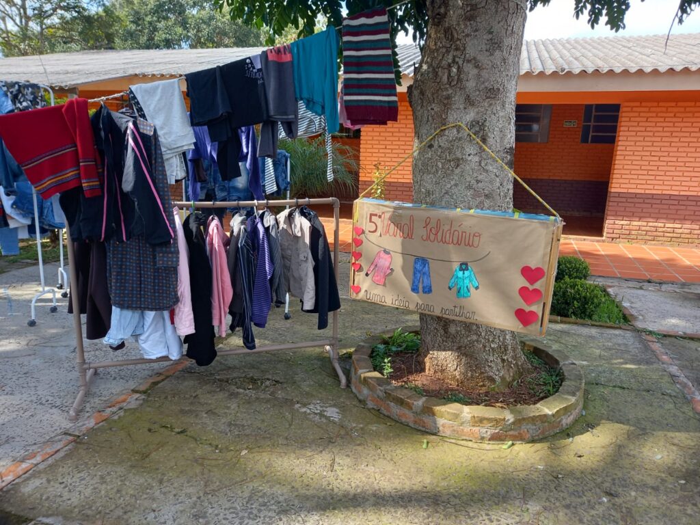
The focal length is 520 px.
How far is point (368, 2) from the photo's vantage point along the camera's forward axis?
13.6 feet

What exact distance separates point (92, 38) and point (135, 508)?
3049 cm

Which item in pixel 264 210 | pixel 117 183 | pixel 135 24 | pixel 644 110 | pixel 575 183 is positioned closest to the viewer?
pixel 117 183

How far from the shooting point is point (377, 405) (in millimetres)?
3584

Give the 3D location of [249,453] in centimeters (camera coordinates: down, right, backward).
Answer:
(111, -59, -303)

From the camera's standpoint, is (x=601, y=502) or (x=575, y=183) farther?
(x=575, y=183)

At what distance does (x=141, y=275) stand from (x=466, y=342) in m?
2.22

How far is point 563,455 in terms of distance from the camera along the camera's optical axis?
10.1ft

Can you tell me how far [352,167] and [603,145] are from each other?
6.01 metres

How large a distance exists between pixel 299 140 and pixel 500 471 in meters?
10.6

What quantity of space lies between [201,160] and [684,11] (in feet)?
15.0

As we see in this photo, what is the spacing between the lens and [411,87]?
3.74 m

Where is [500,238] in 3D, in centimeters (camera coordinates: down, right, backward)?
(-15, 91, -314)

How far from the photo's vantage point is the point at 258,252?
12.0 ft

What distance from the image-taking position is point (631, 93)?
28.1 ft

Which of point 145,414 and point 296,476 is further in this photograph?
point 145,414

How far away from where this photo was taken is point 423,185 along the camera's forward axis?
3.68m

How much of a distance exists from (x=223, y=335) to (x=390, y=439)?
1357 mm

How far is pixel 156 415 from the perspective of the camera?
135 inches

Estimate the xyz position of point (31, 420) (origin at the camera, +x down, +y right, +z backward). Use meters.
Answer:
(1.01, -2.05, -3.36)

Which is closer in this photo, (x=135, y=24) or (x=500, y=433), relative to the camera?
(x=500, y=433)

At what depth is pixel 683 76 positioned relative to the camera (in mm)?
7785

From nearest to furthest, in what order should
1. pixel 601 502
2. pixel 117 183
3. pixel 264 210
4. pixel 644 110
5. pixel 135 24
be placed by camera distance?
pixel 601 502
pixel 117 183
pixel 264 210
pixel 644 110
pixel 135 24
